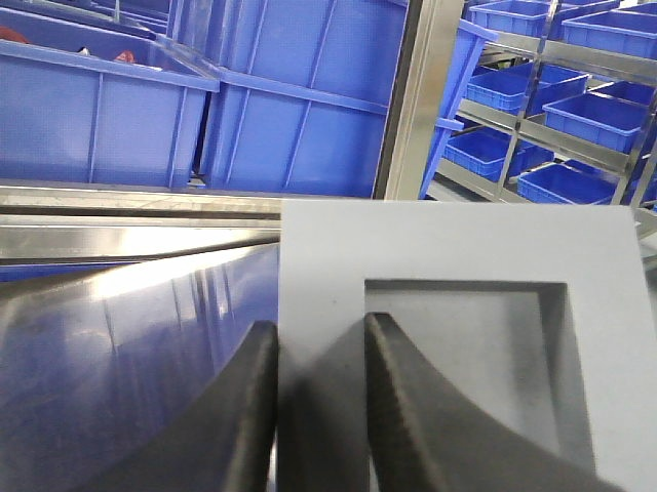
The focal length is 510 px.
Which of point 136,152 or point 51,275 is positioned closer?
point 51,275

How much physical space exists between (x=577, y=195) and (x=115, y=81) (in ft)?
9.15

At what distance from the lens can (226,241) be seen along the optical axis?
690 mm

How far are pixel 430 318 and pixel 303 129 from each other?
0.67m

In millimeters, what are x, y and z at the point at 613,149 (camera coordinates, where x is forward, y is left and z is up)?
(2409, -1395, 356)

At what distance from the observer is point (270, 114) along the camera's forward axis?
2.386 ft

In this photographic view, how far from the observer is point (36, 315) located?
0.51m

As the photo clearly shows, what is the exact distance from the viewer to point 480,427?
70mm

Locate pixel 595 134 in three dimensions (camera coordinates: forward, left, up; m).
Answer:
(2.476, -1.349, 0.435)

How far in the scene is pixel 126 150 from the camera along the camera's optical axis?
0.65 m

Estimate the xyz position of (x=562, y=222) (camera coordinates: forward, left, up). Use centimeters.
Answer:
(11.8, -5.7, 0.0)

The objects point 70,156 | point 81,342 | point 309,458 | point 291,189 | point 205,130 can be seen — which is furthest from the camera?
point 291,189

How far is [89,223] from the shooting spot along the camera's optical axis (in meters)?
0.59

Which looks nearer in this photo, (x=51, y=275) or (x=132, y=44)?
(x=51, y=275)

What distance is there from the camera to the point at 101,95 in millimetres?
603

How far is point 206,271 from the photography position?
24.49 inches

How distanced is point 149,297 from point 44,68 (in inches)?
10.95

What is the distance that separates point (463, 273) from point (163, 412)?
372mm

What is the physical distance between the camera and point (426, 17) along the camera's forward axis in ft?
2.22

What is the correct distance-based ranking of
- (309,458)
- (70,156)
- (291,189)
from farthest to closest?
(291,189) > (70,156) > (309,458)

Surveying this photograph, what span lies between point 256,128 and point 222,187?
0.10m

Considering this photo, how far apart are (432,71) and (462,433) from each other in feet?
2.31
